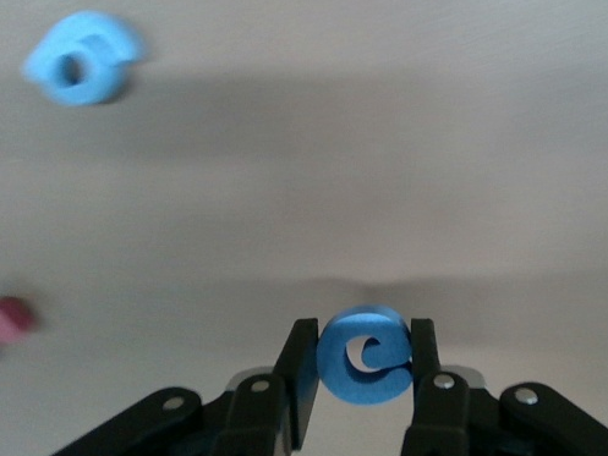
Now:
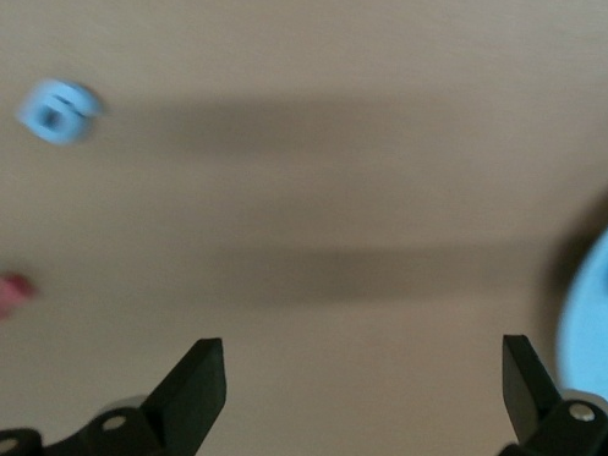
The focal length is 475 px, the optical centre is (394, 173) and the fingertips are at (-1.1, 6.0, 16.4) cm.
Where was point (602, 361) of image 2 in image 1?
out of view
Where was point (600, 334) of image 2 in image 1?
out of view
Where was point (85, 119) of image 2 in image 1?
[118, 68]
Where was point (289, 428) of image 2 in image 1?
out of view
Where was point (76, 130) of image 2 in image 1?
[104, 85]
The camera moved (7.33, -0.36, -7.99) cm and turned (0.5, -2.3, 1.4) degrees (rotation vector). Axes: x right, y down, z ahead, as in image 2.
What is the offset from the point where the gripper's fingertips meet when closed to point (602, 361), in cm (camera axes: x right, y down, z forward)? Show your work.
Match in image 1: out of view, so can't triangulate
Estimated depth ≈ 26.4 cm
Right of the camera ≈ 11.7 cm
Down from the camera ≈ 10.6 cm
Offset = (right, down, depth) - fingertips = (11.7, 10.6, 26.4) - (-1.1, 6.0, 16.4) = (12.8, 4.6, 10.0) cm
Between the fingers? no
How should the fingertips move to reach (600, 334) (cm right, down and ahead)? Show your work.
Match in image 1: out of view, so can't triangulate
Estimated depth ≈ 26.2 cm
Right of the camera ≈ 11.5 cm
Down from the camera ≈ 9.0 cm
Offset = (right, down, depth) - fingertips = (11.5, 9.0, 26.2) - (-1.1, 6.0, 16.4) = (12.6, 3.0, 9.8) cm
Between the fingers? no
